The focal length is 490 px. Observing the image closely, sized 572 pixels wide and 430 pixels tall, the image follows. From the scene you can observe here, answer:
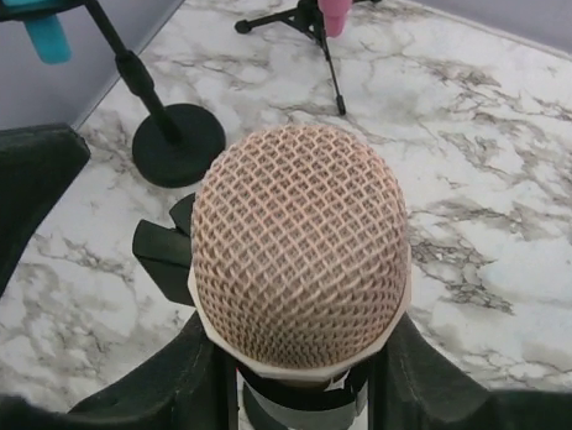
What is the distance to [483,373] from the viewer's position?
43.4 centimetres

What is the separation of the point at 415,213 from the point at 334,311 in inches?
17.64

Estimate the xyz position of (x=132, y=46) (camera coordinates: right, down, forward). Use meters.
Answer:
(-0.214, -0.236, 0.719)

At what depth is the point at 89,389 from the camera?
487 millimetres

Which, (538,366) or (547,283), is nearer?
(538,366)

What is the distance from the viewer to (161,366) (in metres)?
0.094

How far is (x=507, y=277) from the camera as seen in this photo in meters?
0.469

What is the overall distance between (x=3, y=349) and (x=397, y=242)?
546 millimetres

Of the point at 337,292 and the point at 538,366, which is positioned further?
the point at 538,366

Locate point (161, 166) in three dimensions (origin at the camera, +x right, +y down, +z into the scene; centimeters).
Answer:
(-14.1, -5.5, 57.1)

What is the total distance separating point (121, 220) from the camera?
565mm

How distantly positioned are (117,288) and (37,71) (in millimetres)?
284

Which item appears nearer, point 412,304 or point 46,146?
point 46,146

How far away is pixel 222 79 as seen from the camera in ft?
2.071

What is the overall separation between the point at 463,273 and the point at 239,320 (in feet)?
1.422

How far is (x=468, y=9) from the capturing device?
0.611 m

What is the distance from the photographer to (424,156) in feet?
1.781
